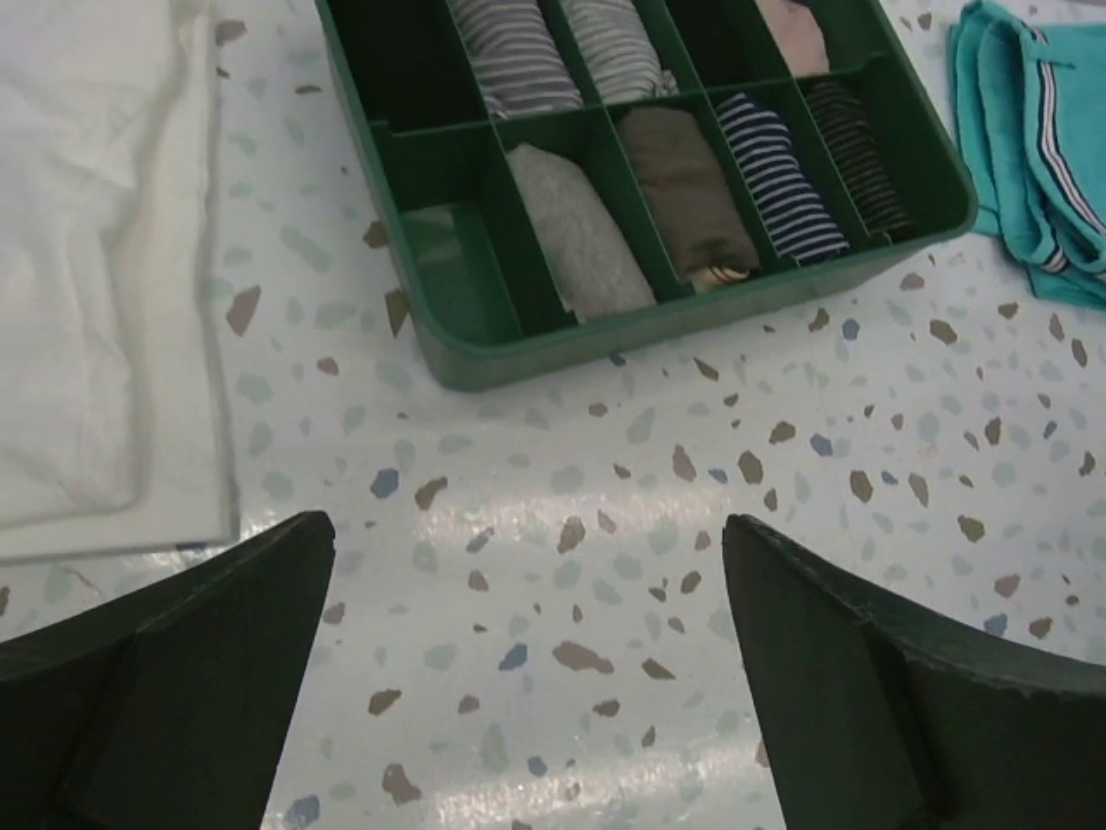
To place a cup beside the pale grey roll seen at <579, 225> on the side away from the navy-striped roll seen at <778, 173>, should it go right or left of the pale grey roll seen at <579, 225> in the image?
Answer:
Left
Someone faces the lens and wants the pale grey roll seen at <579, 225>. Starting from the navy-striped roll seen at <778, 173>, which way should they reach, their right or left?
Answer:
Right
